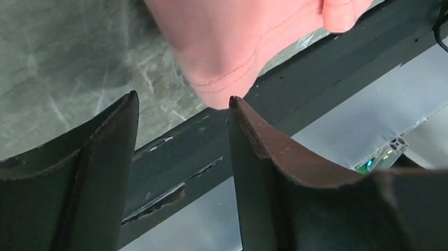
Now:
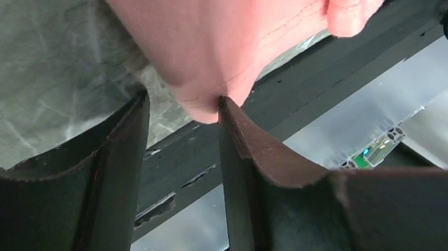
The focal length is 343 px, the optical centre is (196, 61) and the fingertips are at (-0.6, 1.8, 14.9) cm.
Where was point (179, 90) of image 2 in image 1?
[193, 74]
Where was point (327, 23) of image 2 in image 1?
[322, 22]
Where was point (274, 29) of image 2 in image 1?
[276, 25]
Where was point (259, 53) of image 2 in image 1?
[263, 47]
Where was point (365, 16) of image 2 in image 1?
[356, 14]
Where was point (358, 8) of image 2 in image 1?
[348, 6]
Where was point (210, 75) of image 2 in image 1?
[219, 64]
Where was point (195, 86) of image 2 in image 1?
[207, 71]
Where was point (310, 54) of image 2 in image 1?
[309, 53]
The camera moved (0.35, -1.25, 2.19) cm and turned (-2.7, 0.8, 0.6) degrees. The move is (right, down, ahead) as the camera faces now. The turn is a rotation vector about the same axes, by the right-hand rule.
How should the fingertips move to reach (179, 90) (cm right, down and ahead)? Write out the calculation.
Match in image 1: (193, 74)
Lens distortion: small
Without the rotation = (193, 74) rotated by (2.7, -0.8, -0.6) degrees = (188, 58)
Parallax in y = 58 - 90 = -32 px
Pixels from centre = 58 - 61 = -3 px
Depth = (focal length × move down - pixels from centre × move ahead) / parallax = (343 × (-1.25) - (-3) × 2.19) / (-32) = (-428.75 - (-6.57)) / (-32) = -422.18 / (-32) = 13.2 cm
Right of the camera = (x - centre x) × depth / focal length = (179 - 196) × 13.2 / 343 = -0.7 cm
Down from the camera = (y - centre y) × depth / focal length = (90 - 61) × 13.2 / 343 = 1.1 cm
From the fingertips = (right, down, depth) - fingertips = (-0.7, 1.1, 13.2) - (-0.6, 1.8, 14.9) = (-0.1, -0.7, -1.7) cm
Would closing now pinch that exact spot? maybe
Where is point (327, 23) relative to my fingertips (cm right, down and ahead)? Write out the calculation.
Match in image 1: (322, 22)
Lens distortion: small
Without the rotation = (322, 22) rotated by (2.7, -0.8, -0.6) degrees = (317, 4)
Parallax in y = 4 - 23 = -19 px
Pixels from centre = 4 - 61 = -57 px
Depth = (focal length × move down - pixels from centre × move ahead) / parallax = (343 × (-1.25) - (-57) × 2.19) / (-19) = (-428.75 - (-124.83)) / (-19) = -303.92 / (-19) = 16.0 cm
Right of the camera = (x - centre x) × depth / focal length = (327 - 196) × 16.0 / 343 = 6.1 cm
Down from the camera = (y - centre y) × depth / focal length = (23 - 61) × 16.0 / 343 = -1.8 cm
From the fingertips = (right, down, depth) - fingertips = (6.1, -1.8, 16.0) - (-0.6, 1.8, 14.9) = (6.7, -3.6, 1.1) cm
Would closing now pinch that exact spot? no
